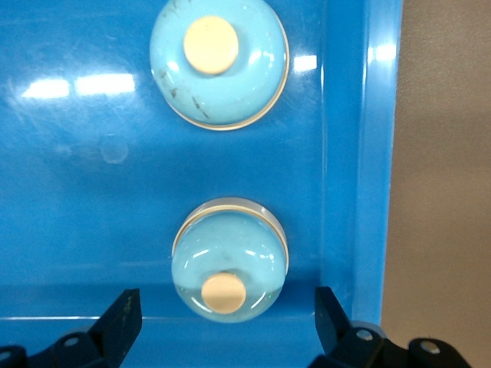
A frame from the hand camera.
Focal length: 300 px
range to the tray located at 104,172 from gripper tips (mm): 96
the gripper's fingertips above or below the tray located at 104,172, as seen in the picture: below
